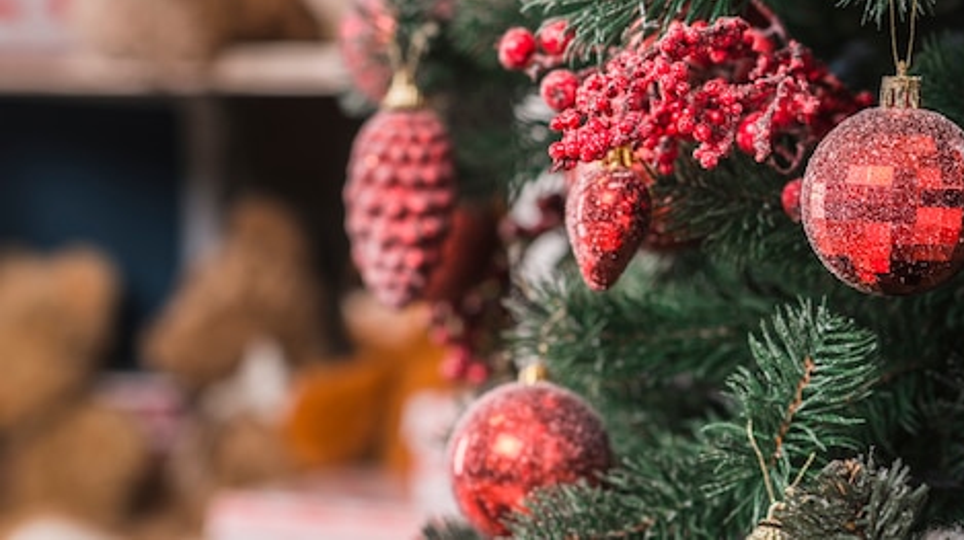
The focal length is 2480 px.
- camera-to-ornament string loop seen at (911,19) distance: 87.8 centimetres
- 3D distance between the red berry cluster seen at (697,99) and the ornament string loop seen at (911,19): 8.5 centimetres
- more remote of the red berry cluster seen at (697,99) and the blurred teddy bear seen at (239,348): the blurred teddy bear
